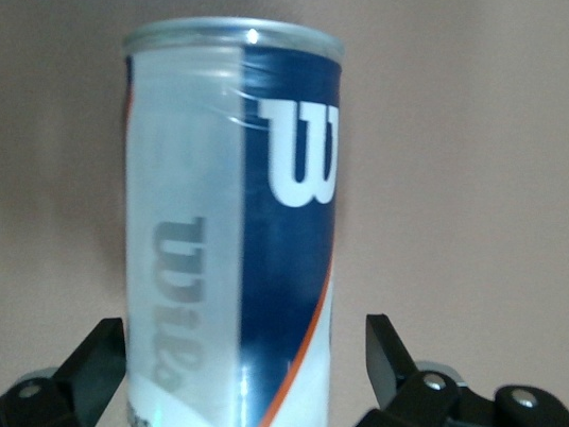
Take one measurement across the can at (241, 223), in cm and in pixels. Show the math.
Physical size ≈ 6.1 cm
Opposite edges: (126, 223), (333, 223)
Apparent size = 333 − 126 = 207 px
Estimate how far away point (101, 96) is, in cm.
17.3
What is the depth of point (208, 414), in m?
0.111
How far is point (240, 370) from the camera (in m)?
0.111
